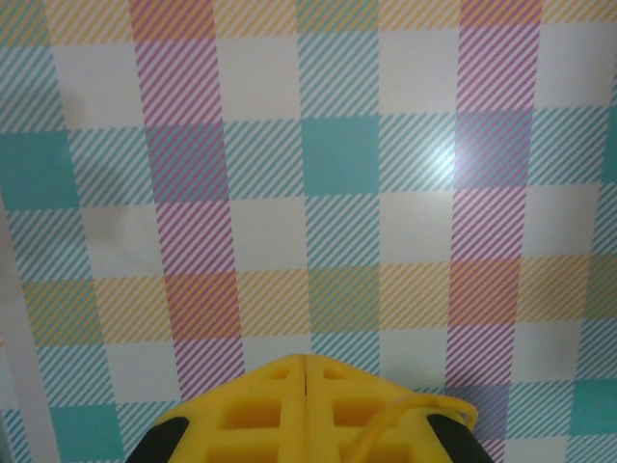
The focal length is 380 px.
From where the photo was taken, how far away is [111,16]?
395 millimetres

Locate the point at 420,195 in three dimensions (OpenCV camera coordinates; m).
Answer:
(0.138, -0.044, 0.442)

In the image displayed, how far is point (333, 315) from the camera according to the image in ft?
1.553

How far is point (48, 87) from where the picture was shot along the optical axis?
0.409 meters

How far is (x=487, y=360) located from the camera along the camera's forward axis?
491 mm

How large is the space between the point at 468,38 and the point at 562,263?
293mm

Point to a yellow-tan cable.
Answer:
(424,405)

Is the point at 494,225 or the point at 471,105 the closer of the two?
the point at 471,105

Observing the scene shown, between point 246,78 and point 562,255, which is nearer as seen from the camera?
point 246,78

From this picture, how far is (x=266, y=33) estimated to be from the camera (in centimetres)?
40.2

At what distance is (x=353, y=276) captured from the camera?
0.463 m

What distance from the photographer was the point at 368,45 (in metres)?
0.406

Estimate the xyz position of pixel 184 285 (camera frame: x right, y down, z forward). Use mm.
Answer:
(-144, 65, 461)

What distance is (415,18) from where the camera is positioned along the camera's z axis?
40.1cm

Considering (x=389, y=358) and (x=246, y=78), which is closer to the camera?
(x=246, y=78)

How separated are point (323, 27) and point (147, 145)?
23.2 centimetres

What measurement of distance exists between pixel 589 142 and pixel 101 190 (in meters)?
0.566

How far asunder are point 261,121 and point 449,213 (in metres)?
0.244
